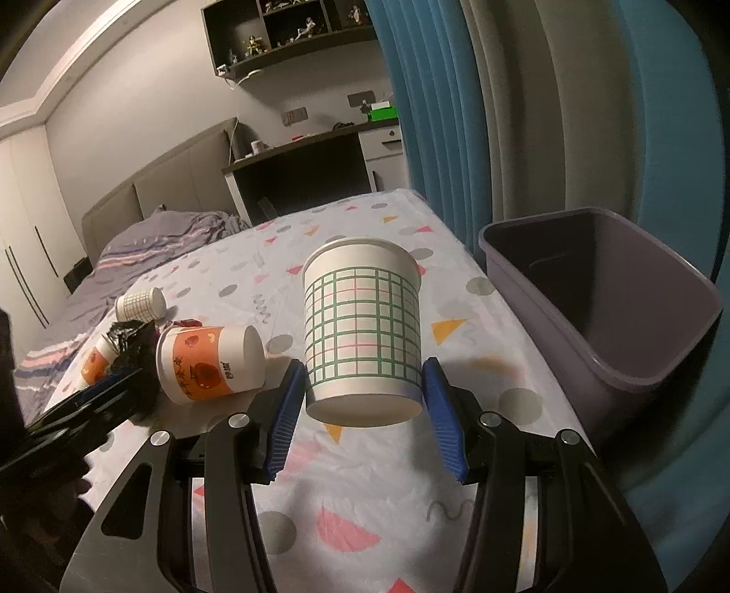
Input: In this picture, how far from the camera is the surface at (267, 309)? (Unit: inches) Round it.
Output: It's about 13 in away.
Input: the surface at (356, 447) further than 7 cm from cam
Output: Yes.
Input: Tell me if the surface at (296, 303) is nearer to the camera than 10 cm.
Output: No.
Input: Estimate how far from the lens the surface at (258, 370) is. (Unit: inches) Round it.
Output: Around 8 in.
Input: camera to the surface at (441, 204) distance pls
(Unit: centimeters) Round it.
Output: I'd say 90 cm.
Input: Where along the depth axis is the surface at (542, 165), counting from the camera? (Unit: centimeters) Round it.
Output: Maybe 34 cm.
